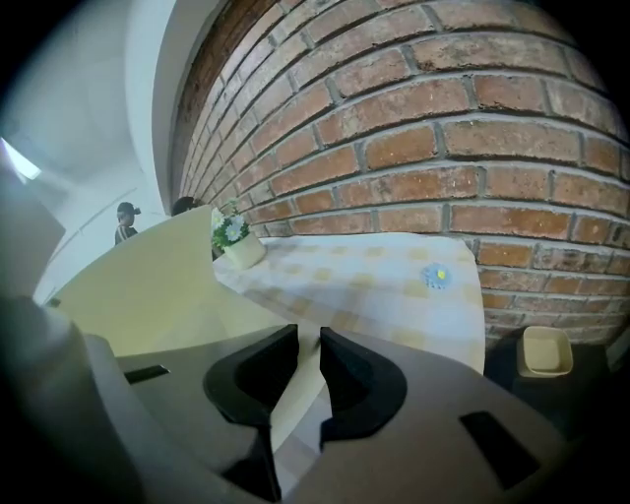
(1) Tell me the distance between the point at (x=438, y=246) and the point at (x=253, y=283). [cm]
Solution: ~35.9 centimeters.
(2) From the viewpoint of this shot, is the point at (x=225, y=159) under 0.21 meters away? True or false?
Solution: False.
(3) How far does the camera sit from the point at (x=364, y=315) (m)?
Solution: ~0.161 meters.
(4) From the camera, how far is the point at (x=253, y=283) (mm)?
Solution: ~318 millimeters.
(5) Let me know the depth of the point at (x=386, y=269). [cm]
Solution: ~20.4 centimeters.
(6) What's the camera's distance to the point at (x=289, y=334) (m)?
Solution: ~0.096 meters.
